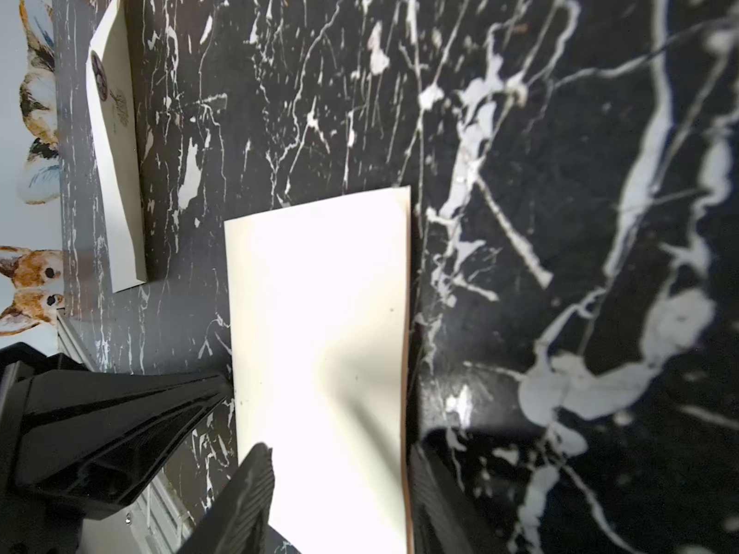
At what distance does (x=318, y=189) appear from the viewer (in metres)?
0.117

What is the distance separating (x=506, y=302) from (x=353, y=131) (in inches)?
2.77

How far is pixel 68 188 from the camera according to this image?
0.395 meters

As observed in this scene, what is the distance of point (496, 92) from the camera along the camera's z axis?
3.16 inches

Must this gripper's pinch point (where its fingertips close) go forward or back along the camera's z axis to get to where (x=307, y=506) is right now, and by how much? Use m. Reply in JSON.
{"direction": "forward", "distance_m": 0.034}

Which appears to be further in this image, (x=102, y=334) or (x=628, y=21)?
(x=102, y=334)

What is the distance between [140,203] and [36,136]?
1.498ft

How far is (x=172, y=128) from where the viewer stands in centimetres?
18.9

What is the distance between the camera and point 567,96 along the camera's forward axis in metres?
0.072

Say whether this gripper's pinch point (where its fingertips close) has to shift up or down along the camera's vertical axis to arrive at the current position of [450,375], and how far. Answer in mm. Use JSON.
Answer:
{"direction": "up", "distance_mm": 25}

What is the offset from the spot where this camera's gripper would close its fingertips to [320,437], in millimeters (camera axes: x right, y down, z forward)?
(-12, 8, 27)

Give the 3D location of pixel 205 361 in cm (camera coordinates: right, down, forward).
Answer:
(-10.0, 4.8, 18.0)

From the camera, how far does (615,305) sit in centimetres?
6.9

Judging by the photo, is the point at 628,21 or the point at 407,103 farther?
the point at 407,103

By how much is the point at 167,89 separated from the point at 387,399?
0.221 m

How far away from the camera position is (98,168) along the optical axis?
28.6cm

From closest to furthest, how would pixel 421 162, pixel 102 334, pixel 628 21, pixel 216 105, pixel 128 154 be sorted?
pixel 628 21 → pixel 421 162 → pixel 216 105 → pixel 128 154 → pixel 102 334

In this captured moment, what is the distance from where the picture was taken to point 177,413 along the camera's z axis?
0.444 feet

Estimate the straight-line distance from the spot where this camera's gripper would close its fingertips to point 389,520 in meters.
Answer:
0.030

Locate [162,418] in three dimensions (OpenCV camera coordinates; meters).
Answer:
(-0.093, 0.060, 0.130)

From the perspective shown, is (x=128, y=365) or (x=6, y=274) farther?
(x=6, y=274)

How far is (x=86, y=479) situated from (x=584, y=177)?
197 mm

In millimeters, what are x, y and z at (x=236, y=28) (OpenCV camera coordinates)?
(-63, -109, 142)

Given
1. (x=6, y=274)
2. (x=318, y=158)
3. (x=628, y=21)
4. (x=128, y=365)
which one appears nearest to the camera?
(x=628, y=21)

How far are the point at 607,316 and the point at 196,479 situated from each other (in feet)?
0.798

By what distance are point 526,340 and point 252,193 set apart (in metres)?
0.124

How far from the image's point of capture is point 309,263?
0.121m
